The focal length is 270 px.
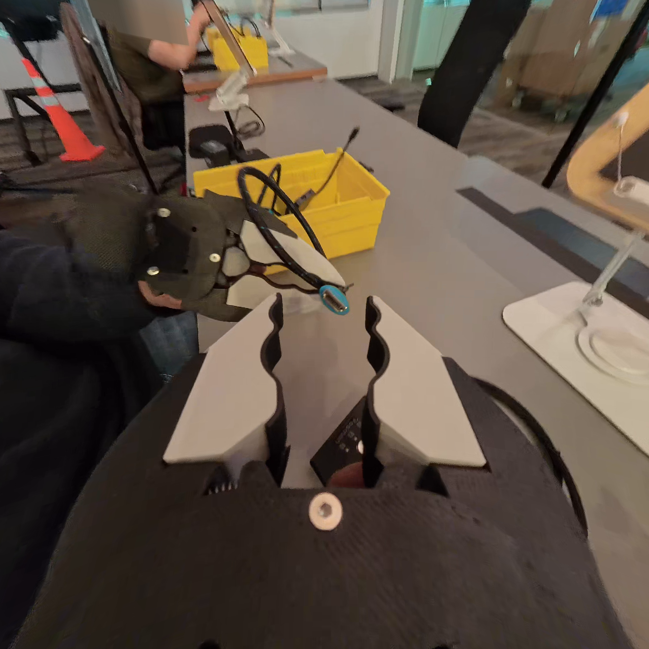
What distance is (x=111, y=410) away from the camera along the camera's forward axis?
0.277 m

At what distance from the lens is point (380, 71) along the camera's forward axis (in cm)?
433.2

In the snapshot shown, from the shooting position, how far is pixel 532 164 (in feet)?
7.339

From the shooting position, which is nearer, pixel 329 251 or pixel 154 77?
pixel 329 251

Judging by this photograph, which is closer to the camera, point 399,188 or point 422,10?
point 399,188

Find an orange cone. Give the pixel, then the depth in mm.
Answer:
(66,129), 2498 mm

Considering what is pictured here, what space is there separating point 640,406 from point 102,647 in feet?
1.479

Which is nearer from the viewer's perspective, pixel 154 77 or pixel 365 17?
pixel 154 77

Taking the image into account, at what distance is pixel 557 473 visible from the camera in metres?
0.253

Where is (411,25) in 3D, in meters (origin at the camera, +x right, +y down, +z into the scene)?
(1.220, -4.180, 3.802)

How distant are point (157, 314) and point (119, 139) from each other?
2249mm

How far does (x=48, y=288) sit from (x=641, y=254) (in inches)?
32.31

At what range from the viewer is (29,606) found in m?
0.166

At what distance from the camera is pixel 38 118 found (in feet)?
10.490

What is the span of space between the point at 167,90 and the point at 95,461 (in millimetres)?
2210

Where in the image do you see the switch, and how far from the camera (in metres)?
[345,442], 0.262 metres

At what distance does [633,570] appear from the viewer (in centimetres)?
21.5

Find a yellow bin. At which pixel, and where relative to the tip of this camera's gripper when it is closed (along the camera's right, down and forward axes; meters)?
(351, 217), offset (0.041, -0.149, 0.267)

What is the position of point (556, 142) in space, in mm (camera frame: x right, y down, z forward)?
(2125, -1668, 2490)

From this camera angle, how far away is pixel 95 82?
156.3cm

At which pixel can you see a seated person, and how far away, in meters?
[154, 66], 1.539 meters
